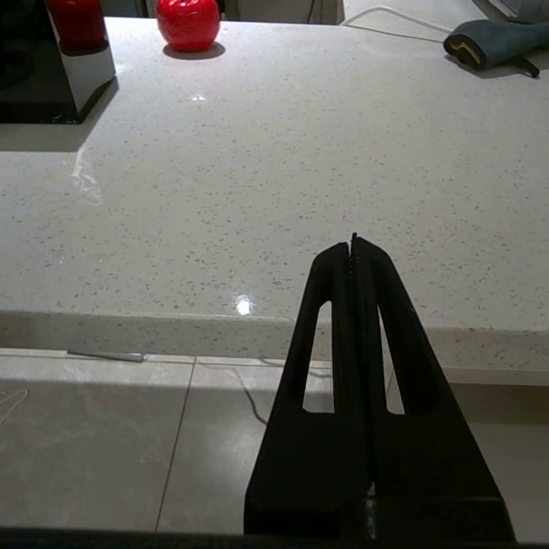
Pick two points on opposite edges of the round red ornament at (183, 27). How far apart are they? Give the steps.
True span: about 7.3 cm
Edge pixels: (158, 27), (219, 27)
Span in pixels = 219 - 158 = 61 px
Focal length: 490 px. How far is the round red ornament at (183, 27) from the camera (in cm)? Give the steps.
Distance from the camera = focal length * true span / span in pixels = 490 * 7.3 / 61 = 58.6 cm
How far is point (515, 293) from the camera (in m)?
0.328
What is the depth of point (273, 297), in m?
0.311
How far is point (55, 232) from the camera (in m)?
0.348
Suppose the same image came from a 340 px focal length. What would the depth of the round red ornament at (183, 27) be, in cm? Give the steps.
Distance from the camera = focal length * true span / span in pixels = 340 * 7.3 / 61 = 40.7 cm
